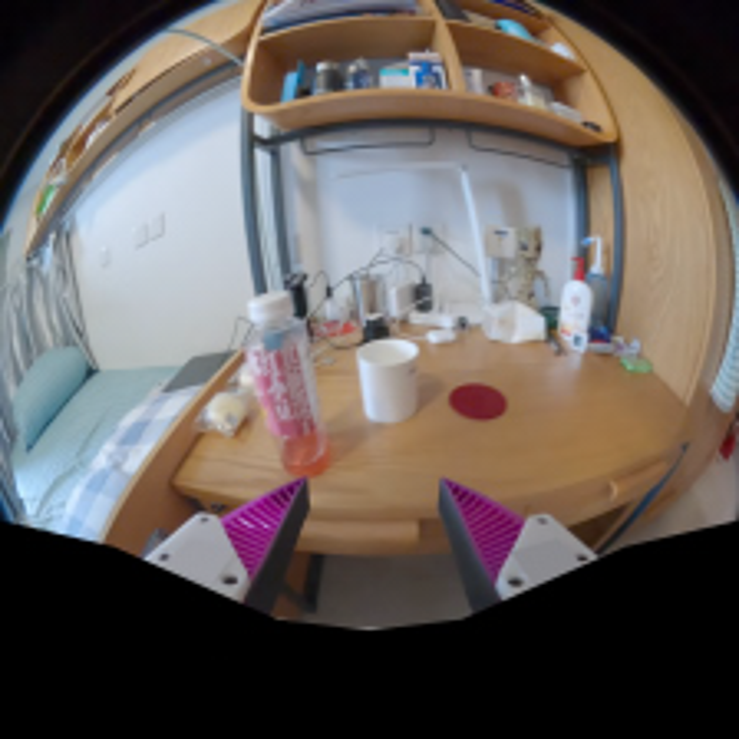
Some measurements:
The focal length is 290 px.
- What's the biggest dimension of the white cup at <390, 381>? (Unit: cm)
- About 10.6 centimeters
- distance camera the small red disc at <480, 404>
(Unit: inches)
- About 15.0 inches
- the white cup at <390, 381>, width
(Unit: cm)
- About 6.7 centimeters
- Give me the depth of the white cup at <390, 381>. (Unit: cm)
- About 33.2 centimeters
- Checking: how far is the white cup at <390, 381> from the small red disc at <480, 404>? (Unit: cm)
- About 14.3 centimeters
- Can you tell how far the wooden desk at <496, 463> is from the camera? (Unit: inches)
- About 11.2 inches
